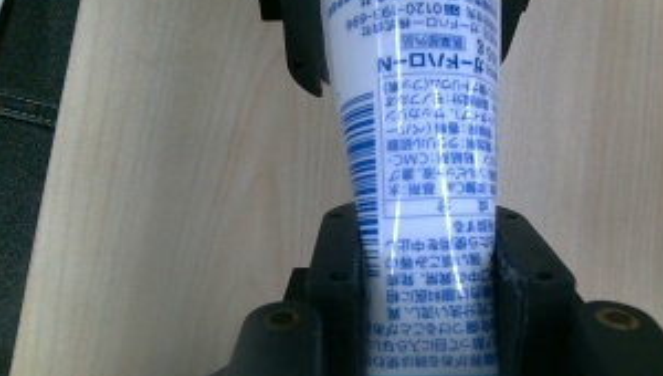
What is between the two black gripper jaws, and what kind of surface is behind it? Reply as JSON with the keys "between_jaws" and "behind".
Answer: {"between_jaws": "white tube with blue printing", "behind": "light wood-grain surface"}
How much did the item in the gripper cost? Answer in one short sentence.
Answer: The photo doesn't show what it cost, so I can't tell.
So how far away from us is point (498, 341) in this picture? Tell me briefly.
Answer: Roughly 0.074 m from the viewpoint.
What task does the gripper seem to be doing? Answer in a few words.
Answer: Grasping a white printed tube
